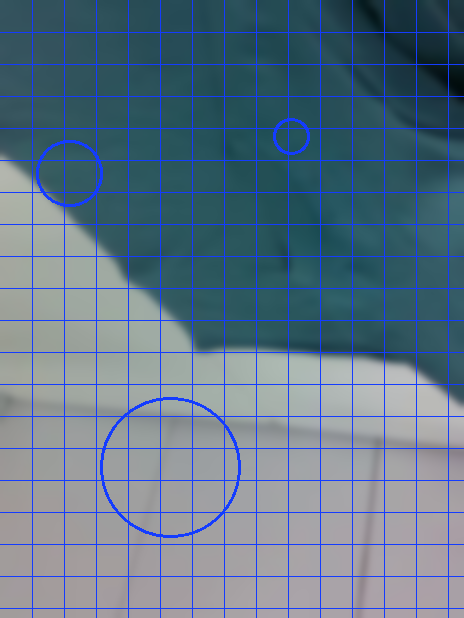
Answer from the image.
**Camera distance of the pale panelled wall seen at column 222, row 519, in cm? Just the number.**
100.3

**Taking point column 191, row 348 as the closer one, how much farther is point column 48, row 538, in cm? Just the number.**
32.5

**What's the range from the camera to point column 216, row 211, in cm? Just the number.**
46.1

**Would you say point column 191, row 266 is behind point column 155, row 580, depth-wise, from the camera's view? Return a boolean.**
False

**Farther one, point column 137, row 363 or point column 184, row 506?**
point column 184, row 506

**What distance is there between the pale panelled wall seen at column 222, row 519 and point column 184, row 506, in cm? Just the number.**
7.8

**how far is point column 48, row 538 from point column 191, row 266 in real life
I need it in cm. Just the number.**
78.7

